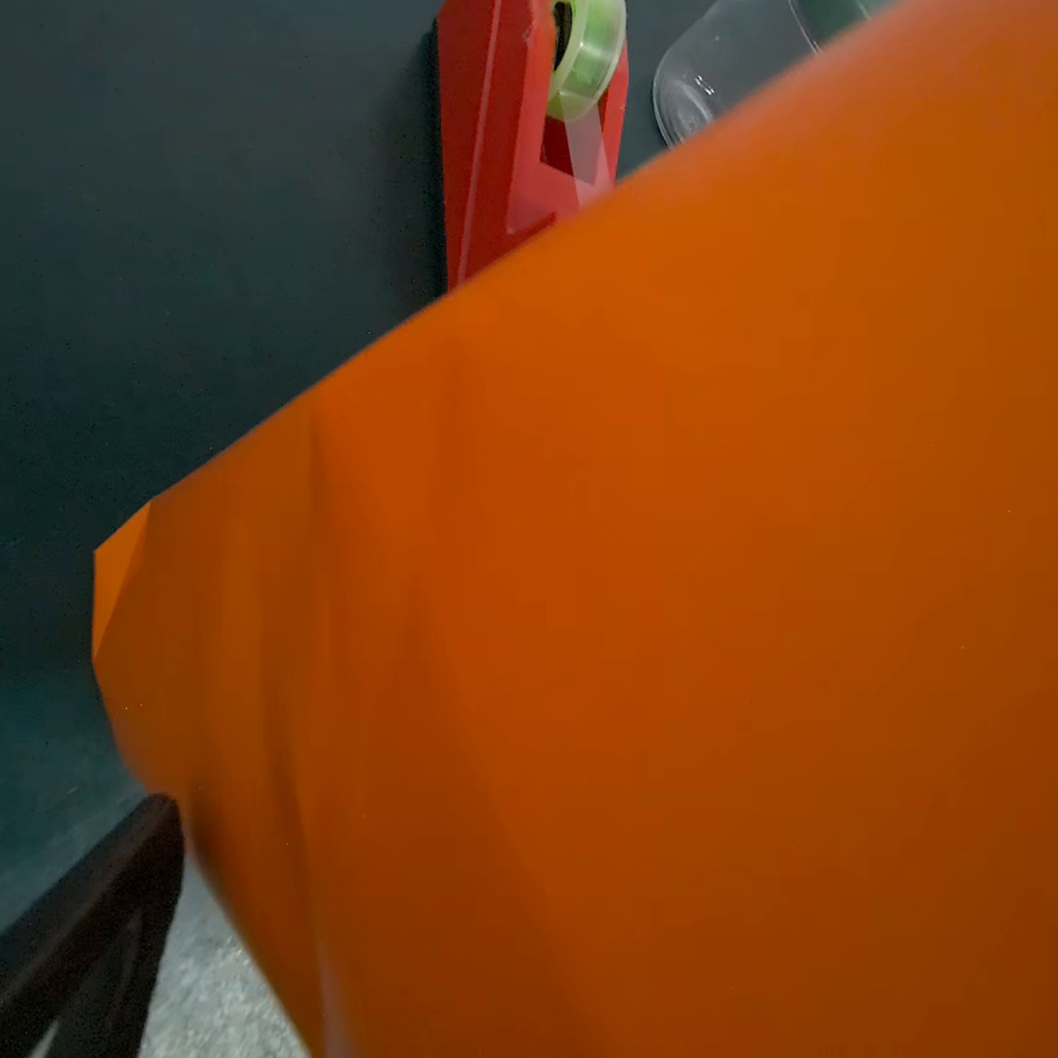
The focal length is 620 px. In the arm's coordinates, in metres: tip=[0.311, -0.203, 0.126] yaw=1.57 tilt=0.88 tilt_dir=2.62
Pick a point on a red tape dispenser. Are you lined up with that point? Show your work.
Red tape dispenser: pixel (534, 71)
Where the gripper would land if lowered straight down: (247, 754)
Error right in the image ≈ 0.072 m
Error up in the image ≈ 0.228 m
Image right, in the arm's axes = (cos(yaw), sin(yaw)) = (cos(1.57), sin(1.57)) = (0.001, 1.000)
Image up, in the arm's axes = (-sin(yaw), cos(yaw)) = (-1.000, 0.001)
Move = error right × image right + error up × image up = 0.072 × (0.001, 1.000) + 0.228 × (-1.000, 0.001) = (-0.228, 0.072) m
Goal = tip + move = (0.311, -0.203) + (-0.228, 0.072) = (0.083, -0.131) m
Length of the move = √((-0.228)² + 0.072²) = 0.239 m
Lined up (within 0.02 m)? 0.239 ≥ 0.02, so no
